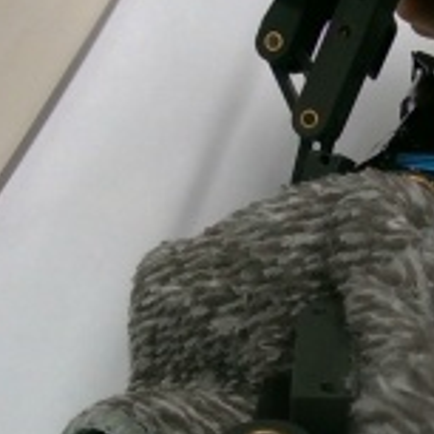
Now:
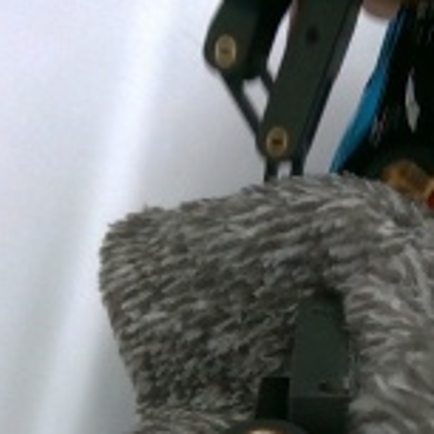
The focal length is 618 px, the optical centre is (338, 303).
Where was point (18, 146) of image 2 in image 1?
[216, 5]
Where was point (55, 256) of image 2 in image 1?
[237, 80]
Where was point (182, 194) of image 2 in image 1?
hidden
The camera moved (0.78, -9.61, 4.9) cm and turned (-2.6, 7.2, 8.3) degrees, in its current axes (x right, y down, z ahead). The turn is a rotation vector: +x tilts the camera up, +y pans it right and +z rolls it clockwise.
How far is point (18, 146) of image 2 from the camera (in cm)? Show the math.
Same point in image 1: (216, 5)
Lens distortion: small
Corrected for the turn = (216, 5) rotated by (2.6, -7.2, -8.3) degrees = (82, -15)
Parallax in y = -15 − 146 = -161 px
Pixels from centre = -15 − 303 = -318 px
Depth = (focal length × move down − pixels from centre × move ahead) / parallax = (618 × (-9.61) − (-318) × 4.9) / (-161) = (-5938.98 − (-1558.2)) / (-161) = -4380.78 / (-161) = 27.2 cm
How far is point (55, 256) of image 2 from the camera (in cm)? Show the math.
Same point in image 1: (237, 80)
Lens distortion: small
Corrected for the turn = (237, 80) rotated by (2.6, -7.2, -8.3) degrees = (118, 64)
Parallax in y = 64 − 256 = -192 px
Pixels from centre = 64 − 303 = -239 px
Depth = (focal length × move down − pixels from centre × move ahead) / parallax = (618 × (-9.61) − (-239) × 4.9) / (-192) = (-5938.98 − (-1171.1)) / (-192) = -4767.88 / (-192) = 24.8 cm
